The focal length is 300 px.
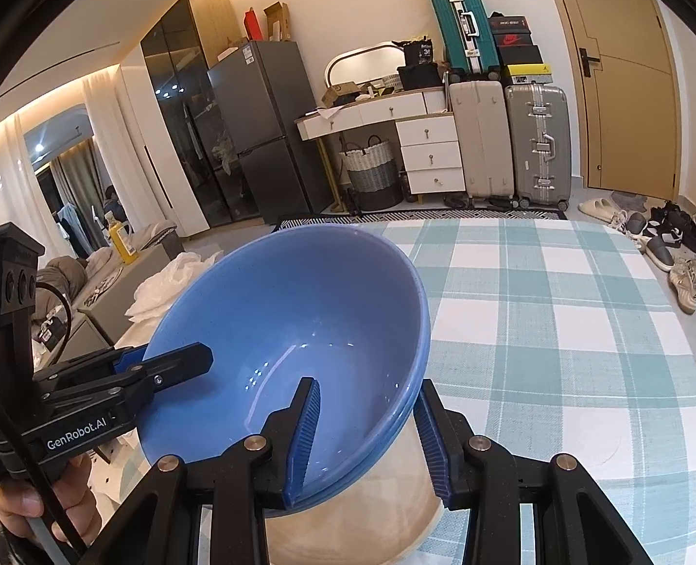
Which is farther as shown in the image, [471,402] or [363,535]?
[471,402]

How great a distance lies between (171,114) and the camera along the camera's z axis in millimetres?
2413

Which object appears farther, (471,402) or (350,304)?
(471,402)

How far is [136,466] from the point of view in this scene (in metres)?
0.290

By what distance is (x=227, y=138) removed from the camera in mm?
2341

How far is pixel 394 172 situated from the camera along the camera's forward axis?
81.95 inches

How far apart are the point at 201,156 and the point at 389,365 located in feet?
10.405

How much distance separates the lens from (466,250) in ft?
1.645

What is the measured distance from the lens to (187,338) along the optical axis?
190mm

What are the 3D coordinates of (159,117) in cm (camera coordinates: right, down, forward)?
(-206.6, -186.5, 240.8)

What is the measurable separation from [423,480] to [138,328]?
1080mm

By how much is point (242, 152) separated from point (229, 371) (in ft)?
8.275

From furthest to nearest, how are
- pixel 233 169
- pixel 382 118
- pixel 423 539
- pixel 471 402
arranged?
pixel 233 169 > pixel 382 118 > pixel 471 402 > pixel 423 539

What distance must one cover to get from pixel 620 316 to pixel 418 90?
177.4 cm

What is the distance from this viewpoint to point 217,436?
6.20 inches

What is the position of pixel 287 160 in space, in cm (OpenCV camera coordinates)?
(-47.0, -95.4, 215.2)

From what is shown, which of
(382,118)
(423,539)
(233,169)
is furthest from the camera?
(233,169)

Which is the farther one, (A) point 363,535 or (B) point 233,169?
(B) point 233,169

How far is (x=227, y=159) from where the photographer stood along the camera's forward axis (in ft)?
8.162

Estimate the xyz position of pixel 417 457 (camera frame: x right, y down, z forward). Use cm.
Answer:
(5.9, 15.1, 22.0)

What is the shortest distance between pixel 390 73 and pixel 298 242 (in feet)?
7.287

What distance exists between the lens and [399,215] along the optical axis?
6.566 feet

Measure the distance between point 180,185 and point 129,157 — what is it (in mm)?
918
